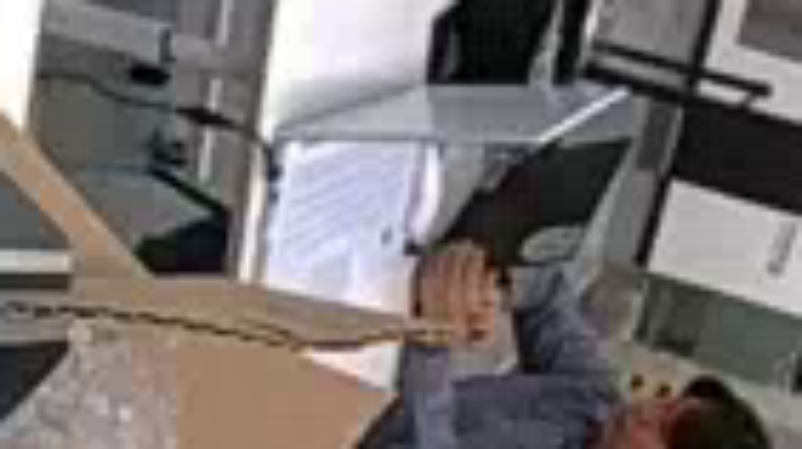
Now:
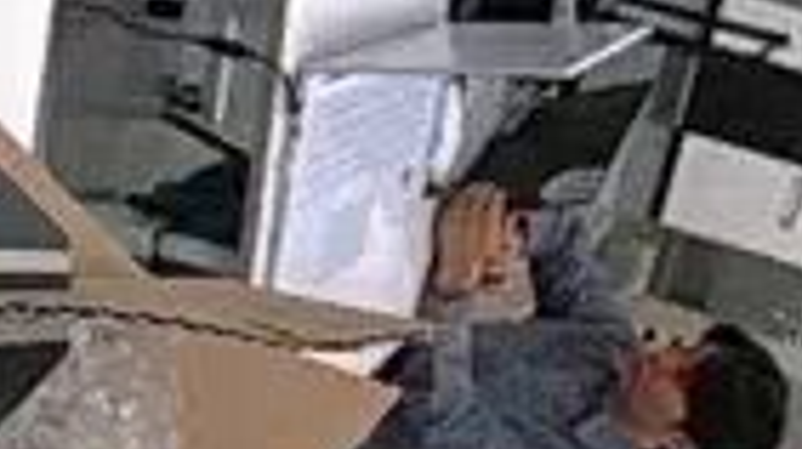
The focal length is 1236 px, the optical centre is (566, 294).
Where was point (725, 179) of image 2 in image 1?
[710, 226]
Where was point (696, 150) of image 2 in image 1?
[682, 197]
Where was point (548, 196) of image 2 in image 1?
[528, 254]
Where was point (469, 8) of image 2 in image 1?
[448, 69]
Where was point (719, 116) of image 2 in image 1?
[705, 163]
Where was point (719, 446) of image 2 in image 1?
out of view
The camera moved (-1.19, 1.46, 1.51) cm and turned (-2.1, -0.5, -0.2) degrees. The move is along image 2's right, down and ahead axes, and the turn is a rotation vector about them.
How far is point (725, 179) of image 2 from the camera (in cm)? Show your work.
In image 1: (710, 226)
Lens distortion: small
Without the rotation = (710, 226) rotated by (2.1, 0.5, 0.2) degrees = (722, 181)
Parallax in x = 722 − 725 = -3 px, too small to triangulate
Depth ≈ 1047.9 cm
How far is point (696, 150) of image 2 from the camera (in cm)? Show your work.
In image 1: (682, 197)
Lens distortion: small
Without the rotation = (682, 197) rotated by (2.1, 0.5, 0.2) degrees = (694, 152)
Parallax in x = 694 − 696 = -2 px, too small to triangulate
Depth ≈ 1047.9 cm
